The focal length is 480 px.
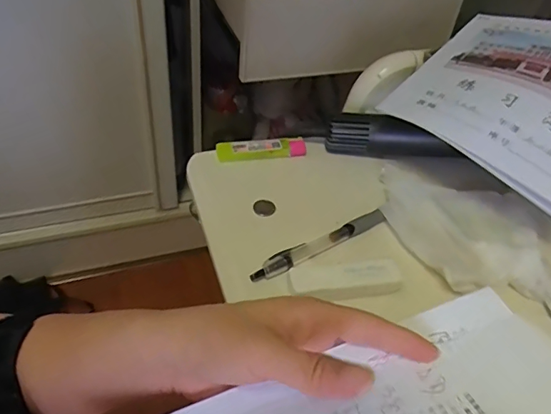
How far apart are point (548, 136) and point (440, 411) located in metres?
0.223

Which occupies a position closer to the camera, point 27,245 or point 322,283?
point 322,283

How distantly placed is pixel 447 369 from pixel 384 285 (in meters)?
0.076

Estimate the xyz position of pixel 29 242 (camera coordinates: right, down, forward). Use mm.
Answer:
(-588, 85, 1152)

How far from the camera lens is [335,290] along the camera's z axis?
0.319 metres

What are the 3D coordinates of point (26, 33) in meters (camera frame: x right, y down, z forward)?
(-0.230, -0.161, 0.446)

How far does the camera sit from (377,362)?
27.1 centimetres

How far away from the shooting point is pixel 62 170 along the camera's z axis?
1.033 m

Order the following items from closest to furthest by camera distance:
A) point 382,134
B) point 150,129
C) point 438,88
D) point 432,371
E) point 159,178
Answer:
1. point 432,371
2. point 438,88
3. point 382,134
4. point 150,129
5. point 159,178

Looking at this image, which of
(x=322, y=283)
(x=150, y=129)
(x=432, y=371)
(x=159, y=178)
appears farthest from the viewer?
(x=159, y=178)

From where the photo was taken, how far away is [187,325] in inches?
9.83

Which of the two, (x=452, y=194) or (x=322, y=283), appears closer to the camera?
(x=322, y=283)

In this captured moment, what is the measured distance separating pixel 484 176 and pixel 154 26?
640 millimetres

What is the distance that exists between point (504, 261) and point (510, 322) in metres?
0.069

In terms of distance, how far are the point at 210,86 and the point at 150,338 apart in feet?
3.356

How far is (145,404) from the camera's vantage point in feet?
0.872

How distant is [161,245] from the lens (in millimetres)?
1253

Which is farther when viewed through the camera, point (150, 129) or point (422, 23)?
point (150, 129)

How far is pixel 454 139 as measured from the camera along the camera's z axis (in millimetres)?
365

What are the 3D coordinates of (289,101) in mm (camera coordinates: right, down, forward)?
(38, -288, 1319)

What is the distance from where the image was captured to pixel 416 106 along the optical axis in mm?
379

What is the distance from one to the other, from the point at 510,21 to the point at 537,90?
108 mm

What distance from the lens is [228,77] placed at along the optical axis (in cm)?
121.4
